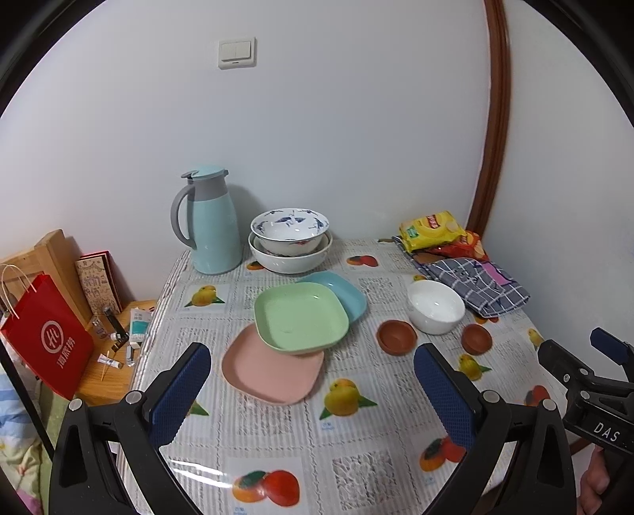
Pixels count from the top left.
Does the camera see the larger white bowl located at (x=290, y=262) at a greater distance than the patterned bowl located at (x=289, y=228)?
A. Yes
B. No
B. No
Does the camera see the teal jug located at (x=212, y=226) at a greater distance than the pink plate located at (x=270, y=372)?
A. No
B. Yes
B. Yes
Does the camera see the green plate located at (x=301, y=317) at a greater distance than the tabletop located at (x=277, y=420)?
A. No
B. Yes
B. Yes
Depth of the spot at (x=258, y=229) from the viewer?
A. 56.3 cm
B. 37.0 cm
A. 56.3 cm
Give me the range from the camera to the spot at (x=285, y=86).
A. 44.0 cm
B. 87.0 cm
A. 44.0 cm
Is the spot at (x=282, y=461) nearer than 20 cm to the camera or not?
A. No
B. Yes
A. No
